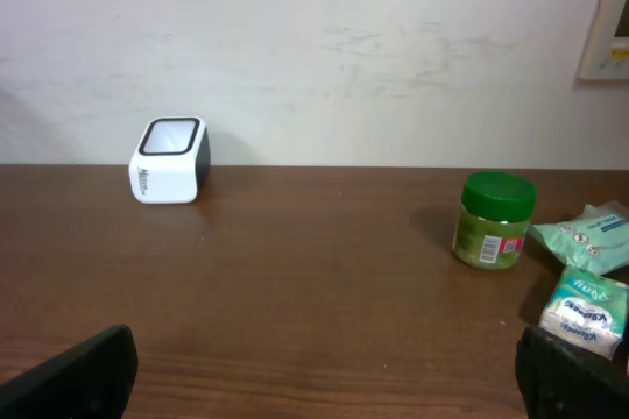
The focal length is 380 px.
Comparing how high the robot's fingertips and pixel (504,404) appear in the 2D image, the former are higher.
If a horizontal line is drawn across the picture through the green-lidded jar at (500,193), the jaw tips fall below it.
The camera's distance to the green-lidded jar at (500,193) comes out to 35.1 cm.
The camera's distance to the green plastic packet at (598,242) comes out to 36.6 cm.
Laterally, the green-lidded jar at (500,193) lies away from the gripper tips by 16.5 cm right.
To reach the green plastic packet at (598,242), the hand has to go right.
